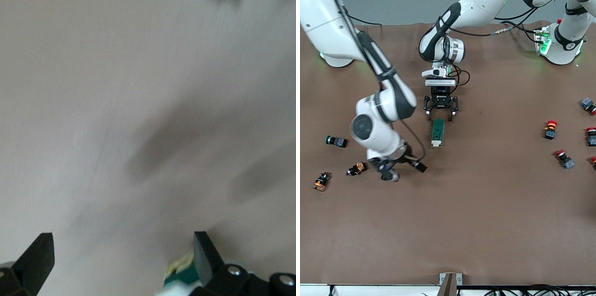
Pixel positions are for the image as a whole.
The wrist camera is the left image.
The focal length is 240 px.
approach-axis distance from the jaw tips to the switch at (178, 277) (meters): 0.018
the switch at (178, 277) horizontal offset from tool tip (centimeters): right 4.2
